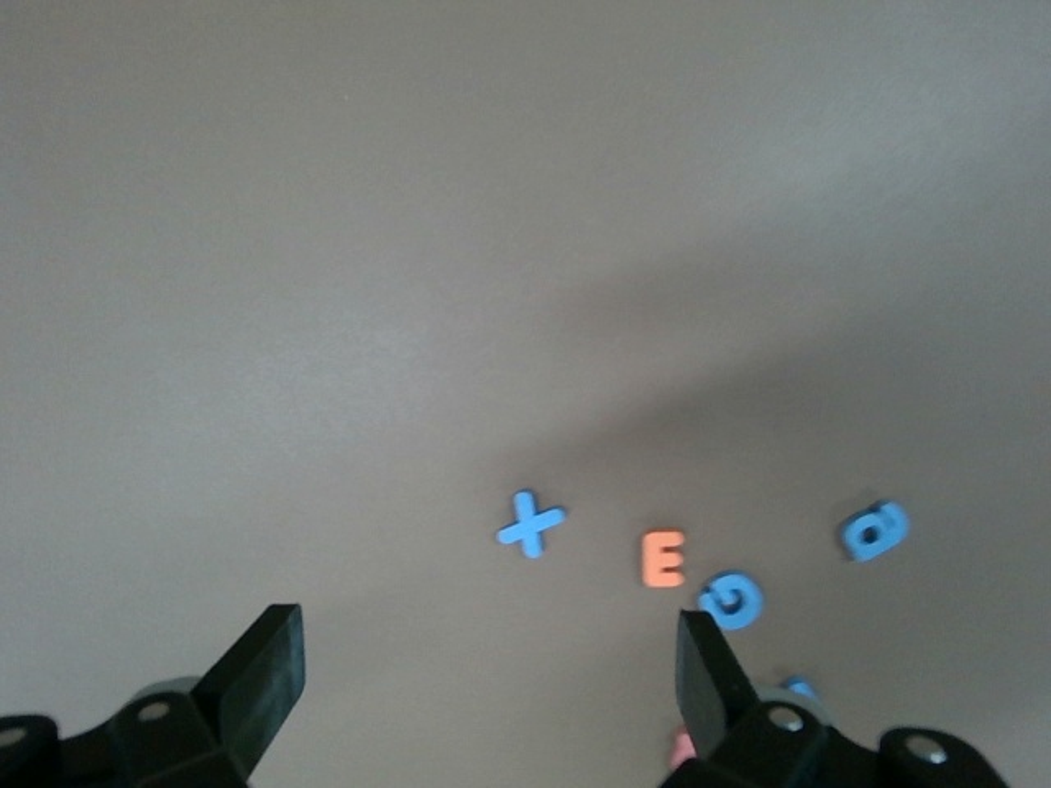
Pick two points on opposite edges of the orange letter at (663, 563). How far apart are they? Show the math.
True span: about 3.2 cm
Edges: (663, 531), (663, 586)
Span in the image = 586 - 531 = 55 px
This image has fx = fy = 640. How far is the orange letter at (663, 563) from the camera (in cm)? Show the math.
Depth = focal length * true span / span in the image = 640 * 3.2 / 55 = 37.2 cm
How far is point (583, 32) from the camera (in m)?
0.334
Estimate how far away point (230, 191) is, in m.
0.346
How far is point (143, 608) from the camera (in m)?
0.373
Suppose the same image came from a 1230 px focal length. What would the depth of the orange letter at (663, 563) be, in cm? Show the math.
Depth = focal length * true span / span in the image = 1230 * 3.2 / 55 = 71.6 cm
